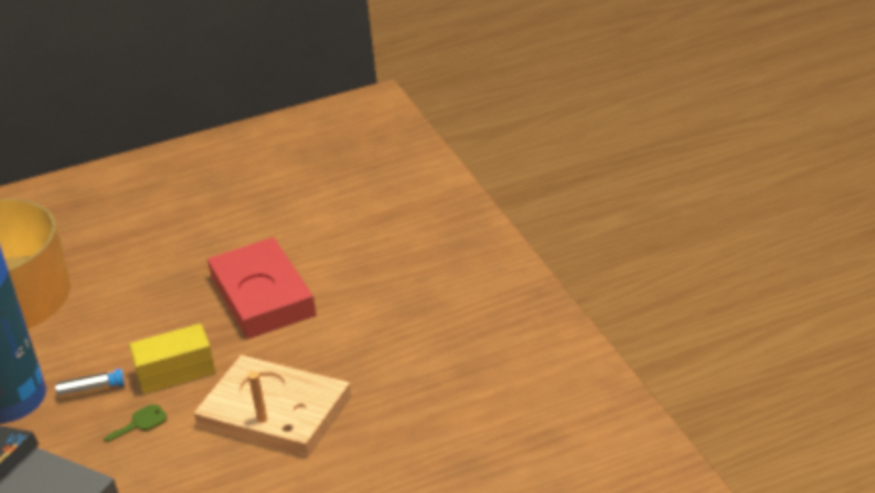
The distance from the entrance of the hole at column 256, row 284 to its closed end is 0.004 meters.
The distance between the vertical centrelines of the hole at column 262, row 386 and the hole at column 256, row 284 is 0.118 meters.
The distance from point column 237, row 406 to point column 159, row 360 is 0.075 meters.
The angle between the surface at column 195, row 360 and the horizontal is 89 deg.
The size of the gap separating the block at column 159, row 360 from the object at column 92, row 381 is 0.010 meters.
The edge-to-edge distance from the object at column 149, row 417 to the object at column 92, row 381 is 0.030 meters.
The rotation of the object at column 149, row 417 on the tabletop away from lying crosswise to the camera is 36 deg.
